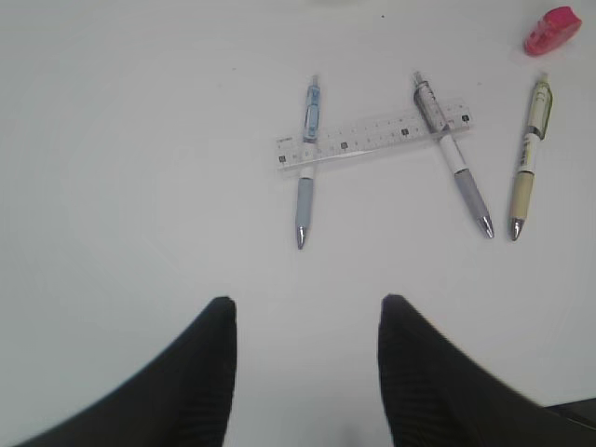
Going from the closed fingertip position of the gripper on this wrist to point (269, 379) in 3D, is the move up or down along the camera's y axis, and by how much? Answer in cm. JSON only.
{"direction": "down", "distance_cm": 8.7}

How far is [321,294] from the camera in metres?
0.337

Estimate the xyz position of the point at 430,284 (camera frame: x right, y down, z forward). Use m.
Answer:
(0.097, 0.056, 0.338)

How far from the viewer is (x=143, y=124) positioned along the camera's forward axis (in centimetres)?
38.3

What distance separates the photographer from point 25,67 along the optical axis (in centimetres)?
40.3

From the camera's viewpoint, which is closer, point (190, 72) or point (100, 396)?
point (100, 396)

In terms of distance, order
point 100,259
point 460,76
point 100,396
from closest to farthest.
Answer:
1. point 100,396
2. point 100,259
3. point 460,76

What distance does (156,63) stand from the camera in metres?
0.402

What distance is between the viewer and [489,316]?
1.082 feet

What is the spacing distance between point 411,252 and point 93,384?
0.245m

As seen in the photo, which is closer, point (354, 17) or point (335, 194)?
point (335, 194)

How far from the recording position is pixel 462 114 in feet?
1.211

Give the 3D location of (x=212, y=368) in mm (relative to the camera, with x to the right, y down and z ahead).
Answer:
(-17, 32, 93)

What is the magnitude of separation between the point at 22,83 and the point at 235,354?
1.269ft

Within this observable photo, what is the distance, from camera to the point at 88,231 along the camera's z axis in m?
0.356

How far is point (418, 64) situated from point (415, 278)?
18.6 cm

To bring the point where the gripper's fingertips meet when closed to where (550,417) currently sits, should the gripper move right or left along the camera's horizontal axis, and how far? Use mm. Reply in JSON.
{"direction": "right", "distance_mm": 35}

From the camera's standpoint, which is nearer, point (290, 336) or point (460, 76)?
point (290, 336)

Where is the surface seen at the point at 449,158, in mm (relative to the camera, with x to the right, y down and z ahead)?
(119, -39, 362)

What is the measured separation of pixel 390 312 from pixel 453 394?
0.106ft

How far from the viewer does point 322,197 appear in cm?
36.0

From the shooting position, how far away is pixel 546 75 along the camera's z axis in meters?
0.387

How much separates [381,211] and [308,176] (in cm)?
6.3

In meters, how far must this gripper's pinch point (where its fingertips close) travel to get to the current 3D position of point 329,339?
0.216

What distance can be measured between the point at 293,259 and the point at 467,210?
0.139 m

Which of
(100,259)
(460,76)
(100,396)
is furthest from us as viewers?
(460,76)

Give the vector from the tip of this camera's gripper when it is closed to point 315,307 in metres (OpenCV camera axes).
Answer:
(0.010, 0.041, 0.213)
